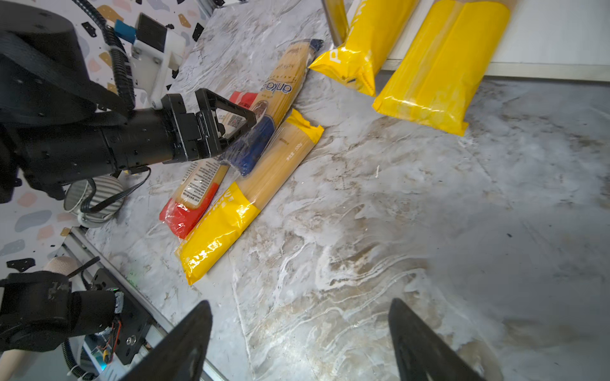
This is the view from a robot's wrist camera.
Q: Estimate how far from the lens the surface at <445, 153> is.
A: 26.7 centimetres.
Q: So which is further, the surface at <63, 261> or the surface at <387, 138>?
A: The surface at <63, 261>.
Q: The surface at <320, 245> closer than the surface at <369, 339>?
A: No.
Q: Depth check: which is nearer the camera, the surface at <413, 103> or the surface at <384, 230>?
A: The surface at <413, 103>.
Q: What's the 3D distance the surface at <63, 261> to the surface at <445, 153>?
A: 72.9 centimetres.
